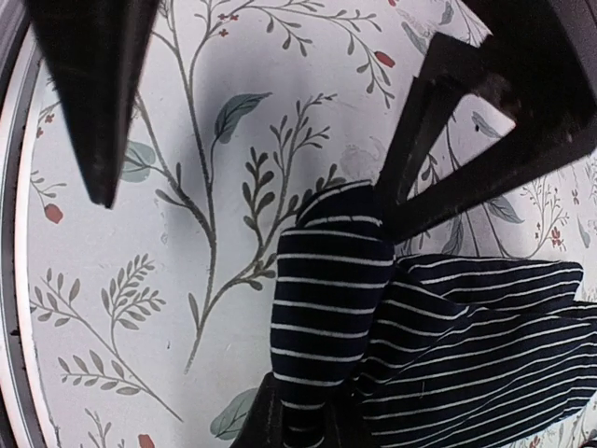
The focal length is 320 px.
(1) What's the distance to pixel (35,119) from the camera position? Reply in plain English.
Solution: Looks like 9 centimeters.
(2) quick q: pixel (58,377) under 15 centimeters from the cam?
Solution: yes
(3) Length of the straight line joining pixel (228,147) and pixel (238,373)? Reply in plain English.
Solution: 8 centimeters
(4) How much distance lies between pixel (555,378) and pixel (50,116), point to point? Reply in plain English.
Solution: About 27 centimeters, straight-line.
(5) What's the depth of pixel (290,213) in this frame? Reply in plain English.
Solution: Close to 11 centimeters.
